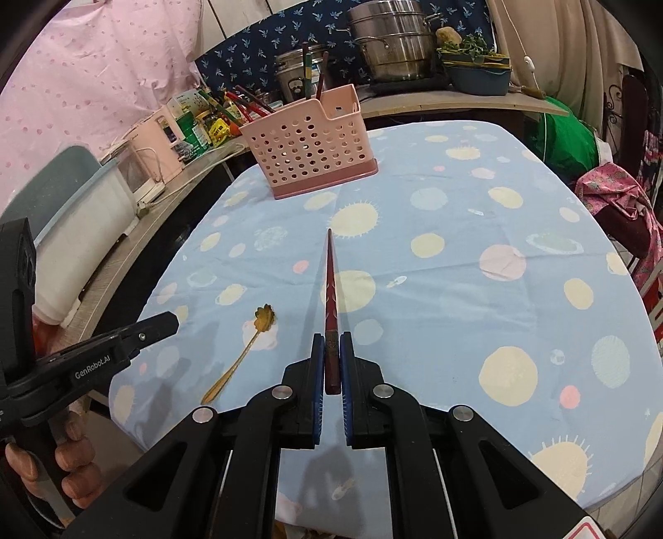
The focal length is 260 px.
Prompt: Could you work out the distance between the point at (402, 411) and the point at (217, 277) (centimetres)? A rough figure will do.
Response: approx. 32 centimetres

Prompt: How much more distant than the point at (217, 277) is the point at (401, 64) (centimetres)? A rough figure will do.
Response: approx. 26 centimetres

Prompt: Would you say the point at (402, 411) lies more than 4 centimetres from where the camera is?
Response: yes

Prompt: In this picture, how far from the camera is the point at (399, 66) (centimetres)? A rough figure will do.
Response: approx. 60 centimetres

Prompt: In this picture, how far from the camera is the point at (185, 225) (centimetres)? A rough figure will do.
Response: approx. 66 centimetres

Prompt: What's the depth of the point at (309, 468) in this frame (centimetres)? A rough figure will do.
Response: approx. 14 centimetres

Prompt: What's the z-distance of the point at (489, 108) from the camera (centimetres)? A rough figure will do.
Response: approx. 51 centimetres

